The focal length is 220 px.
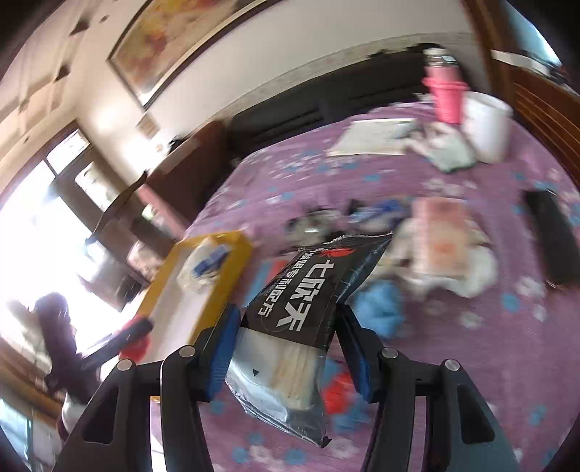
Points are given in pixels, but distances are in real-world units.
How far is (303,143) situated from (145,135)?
8.161 feet

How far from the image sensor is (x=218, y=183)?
1.585m

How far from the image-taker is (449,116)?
33.5cm

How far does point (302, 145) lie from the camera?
2.059 ft

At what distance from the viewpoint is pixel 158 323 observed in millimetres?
406

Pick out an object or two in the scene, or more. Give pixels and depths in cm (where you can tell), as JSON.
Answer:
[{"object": "black snack packet", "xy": [312, 291], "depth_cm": 11.2}, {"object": "blue cloth", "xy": [381, 309], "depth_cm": 18.4}, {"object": "pale packet", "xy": [442, 240], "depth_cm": 18.1}, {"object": "black remote", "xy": [551, 236]}, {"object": "tray", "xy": [232, 261], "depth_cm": 35.4}, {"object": "white cup", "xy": [486, 123]}]

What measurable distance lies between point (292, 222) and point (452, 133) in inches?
12.78

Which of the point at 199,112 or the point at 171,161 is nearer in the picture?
the point at 171,161

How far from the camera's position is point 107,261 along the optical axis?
237.7 cm

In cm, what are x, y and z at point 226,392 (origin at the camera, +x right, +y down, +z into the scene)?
(-7.8, 18.3, 23.9)

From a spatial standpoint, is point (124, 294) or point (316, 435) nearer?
point (316, 435)

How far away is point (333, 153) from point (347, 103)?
101.3cm

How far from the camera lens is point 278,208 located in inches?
17.42

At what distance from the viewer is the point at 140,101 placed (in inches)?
64.19

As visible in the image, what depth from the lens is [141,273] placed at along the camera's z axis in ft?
8.000

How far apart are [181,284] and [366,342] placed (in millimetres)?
384

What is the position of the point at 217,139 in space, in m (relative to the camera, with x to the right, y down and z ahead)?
(-0.593, -0.956, 1.685)

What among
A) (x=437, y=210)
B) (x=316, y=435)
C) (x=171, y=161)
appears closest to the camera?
(x=316, y=435)
